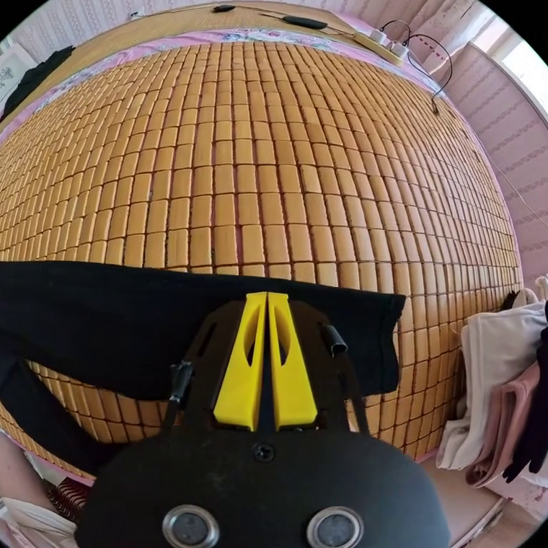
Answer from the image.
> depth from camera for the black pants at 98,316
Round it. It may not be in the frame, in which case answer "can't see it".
around 16 centimeters
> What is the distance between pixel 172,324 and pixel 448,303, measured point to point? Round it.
around 35 centimeters
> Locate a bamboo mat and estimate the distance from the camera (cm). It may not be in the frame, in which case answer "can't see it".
242,157, 22 centimeters
